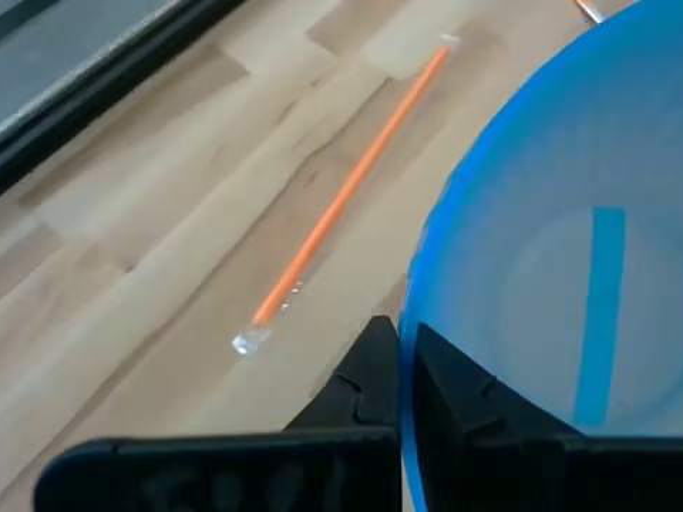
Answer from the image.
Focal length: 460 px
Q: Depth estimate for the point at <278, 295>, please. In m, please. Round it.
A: 0.29 metres
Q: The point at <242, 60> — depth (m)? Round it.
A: 0.34 metres
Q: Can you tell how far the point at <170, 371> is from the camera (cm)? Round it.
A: 27 centimetres
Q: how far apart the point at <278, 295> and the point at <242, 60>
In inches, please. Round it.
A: 7 inches
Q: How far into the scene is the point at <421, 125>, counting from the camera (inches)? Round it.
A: 13 inches
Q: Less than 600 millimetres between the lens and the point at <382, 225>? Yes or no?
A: Yes
